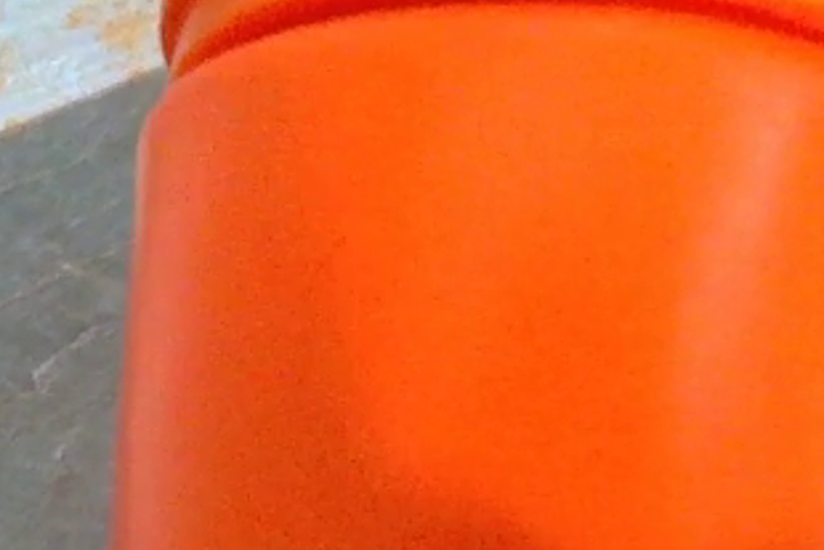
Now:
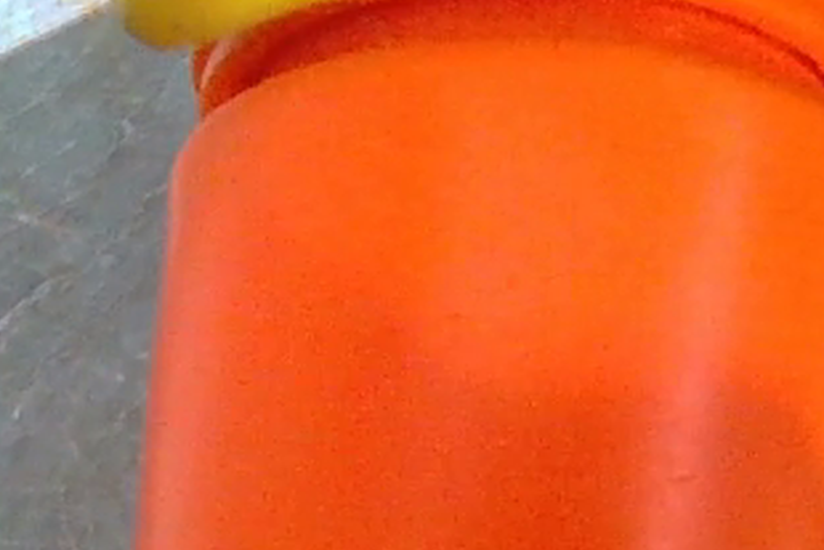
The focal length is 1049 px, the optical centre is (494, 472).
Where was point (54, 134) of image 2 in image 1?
[98, 190]
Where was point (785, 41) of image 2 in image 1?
moved
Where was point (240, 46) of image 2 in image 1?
moved
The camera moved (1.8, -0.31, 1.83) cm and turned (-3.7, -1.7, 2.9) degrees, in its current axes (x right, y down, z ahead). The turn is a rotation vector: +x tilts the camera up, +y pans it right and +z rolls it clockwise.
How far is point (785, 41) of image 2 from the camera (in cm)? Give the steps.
Same point in image 1: it moved, so can't triangulate
Depth by eye ≈ 6.1 cm
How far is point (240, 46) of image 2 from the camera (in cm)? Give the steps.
Same point in image 1: it moved, so can't triangulate
Depth by eye ≈ 6.4 cm
